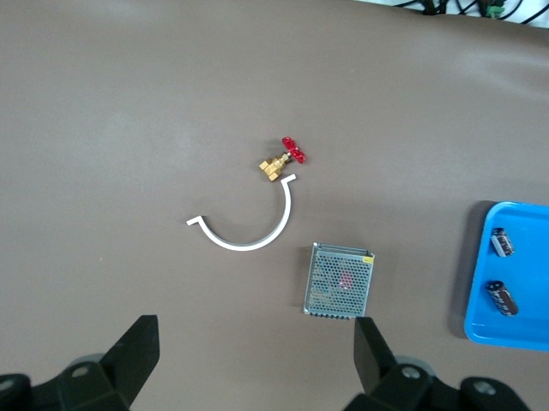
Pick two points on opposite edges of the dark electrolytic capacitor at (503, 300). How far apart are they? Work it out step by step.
Real size ≈ 7.1 cm
Edge pixels: (491, 280), (513, 315)
Size in pixels = √((513 - 491)² + (315 - 280)²) = 41 px
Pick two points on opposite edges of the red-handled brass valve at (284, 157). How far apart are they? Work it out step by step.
Real size ≈ 6.8 cm
Edge pixels: (265, 173), (297, 147)
Size in pixels = √((297 - 265)² + (173 - 147)²) = 41 px
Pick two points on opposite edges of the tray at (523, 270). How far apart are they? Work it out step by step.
Real size ≈ 26.7 cm
Edge pixels: (506, 202), (506, 346)
Size in pixels = 346 - 202 = 144 px
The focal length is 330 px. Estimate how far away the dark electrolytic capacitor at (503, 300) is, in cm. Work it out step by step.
Distance from the camera = focal length × real size / size in pixels = 330 × 7.1 / 41 = 57.1 cm
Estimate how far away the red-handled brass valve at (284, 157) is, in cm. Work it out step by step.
Distance from the camera = focal length × real size / size in pixels = 330 × 6.8 / 41 = 54.7 cm
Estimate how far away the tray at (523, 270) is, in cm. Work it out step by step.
Distance from the camera = focal length × real size / size in pixels = 330 × 26.7 / 144 = 61.2 cm
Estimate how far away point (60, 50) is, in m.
0.538
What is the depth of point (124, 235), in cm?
57.3
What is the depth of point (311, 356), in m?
0.614
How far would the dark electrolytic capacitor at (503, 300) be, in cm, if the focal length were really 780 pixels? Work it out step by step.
Distance from the camera = focal length × real size / size in pixels = 780 × 7.1 / 41 = 135.1 cm
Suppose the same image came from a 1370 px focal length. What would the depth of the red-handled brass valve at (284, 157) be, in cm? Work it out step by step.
Distance from the camera = focal length × real size / size in pixels = 1370 × 6.8 / 41 = 227.2 cm
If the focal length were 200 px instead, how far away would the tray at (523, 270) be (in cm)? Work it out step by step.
Distance from the camera = focal length × real size / size in pixels = 200 × 26.7 / 144 = 37.1 cm
